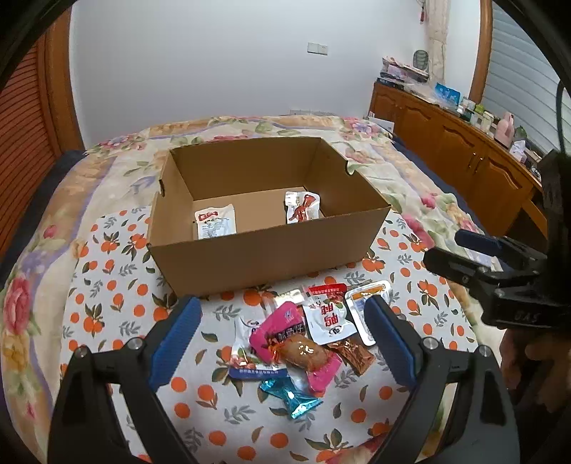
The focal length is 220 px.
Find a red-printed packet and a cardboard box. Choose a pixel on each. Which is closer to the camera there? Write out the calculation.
Red-printed packet: pixel (302, 207), depth ≈ 42.5 cm
Cardboard box: pixel (264, 257), depth ≈ 26.3 cm
Depths: 26.3 < 42.5
Answer: cardboard box
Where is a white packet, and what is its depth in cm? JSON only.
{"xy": [215, 223], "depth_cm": 38.0}
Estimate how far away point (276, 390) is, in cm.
20.9
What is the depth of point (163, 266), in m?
0.220
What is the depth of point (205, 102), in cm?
136.5
